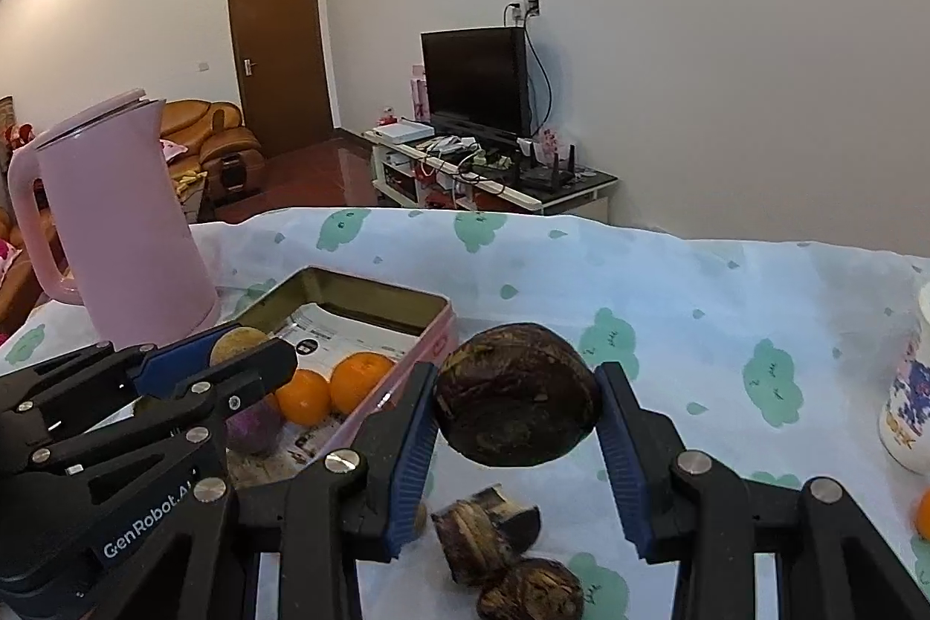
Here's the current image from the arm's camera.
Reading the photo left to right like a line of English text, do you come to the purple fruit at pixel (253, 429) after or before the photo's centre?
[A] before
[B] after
[A]
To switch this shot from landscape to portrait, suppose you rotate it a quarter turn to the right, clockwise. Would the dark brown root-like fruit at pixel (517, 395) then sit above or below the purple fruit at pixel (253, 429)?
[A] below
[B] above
[A]
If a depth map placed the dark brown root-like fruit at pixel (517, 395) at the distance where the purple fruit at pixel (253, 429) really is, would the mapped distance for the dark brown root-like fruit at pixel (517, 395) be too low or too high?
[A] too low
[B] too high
[B]
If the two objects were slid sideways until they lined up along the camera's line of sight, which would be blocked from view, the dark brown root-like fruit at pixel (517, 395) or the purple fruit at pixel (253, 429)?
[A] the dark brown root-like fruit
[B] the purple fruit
[B]
